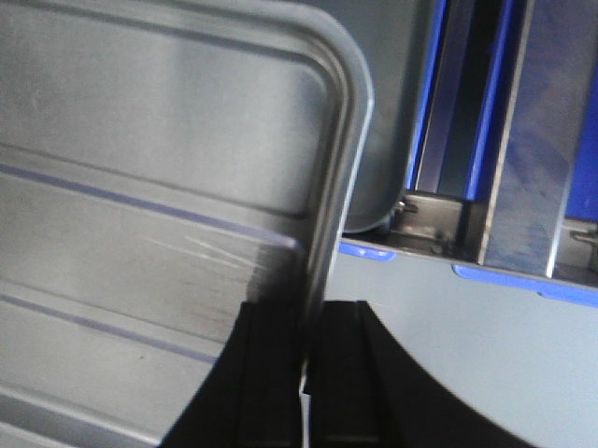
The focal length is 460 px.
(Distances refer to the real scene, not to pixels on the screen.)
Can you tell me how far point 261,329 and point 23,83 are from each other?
0.102 metres

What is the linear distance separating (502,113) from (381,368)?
0.188m

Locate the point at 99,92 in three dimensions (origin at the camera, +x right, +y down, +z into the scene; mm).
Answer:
(-57, -33, 133)

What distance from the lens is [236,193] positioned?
12.9 centimetres

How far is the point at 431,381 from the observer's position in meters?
0.077

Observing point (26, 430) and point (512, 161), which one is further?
point (512, 161)

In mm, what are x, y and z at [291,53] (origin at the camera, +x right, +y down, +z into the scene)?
(-2, -40, 119)

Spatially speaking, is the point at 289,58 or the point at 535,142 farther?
the point at 535,142

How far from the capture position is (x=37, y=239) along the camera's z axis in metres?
0.144

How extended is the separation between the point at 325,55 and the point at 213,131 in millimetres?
37

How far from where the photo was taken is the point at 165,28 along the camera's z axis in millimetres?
127

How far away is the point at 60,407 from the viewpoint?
15.4 centimetres

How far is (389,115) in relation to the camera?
0.236 metres

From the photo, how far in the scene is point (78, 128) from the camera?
0.136 meters

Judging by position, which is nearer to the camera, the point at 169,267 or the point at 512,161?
the point at 169,267

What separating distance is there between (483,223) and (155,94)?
17.0cm

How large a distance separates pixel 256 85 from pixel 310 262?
49 mm

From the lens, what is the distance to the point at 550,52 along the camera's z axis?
22.0 cm

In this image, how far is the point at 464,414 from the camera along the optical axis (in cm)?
6.7

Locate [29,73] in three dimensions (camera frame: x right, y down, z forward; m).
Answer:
(-0.078, -0.039, 0.135)

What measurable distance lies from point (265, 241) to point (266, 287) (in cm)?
1.3
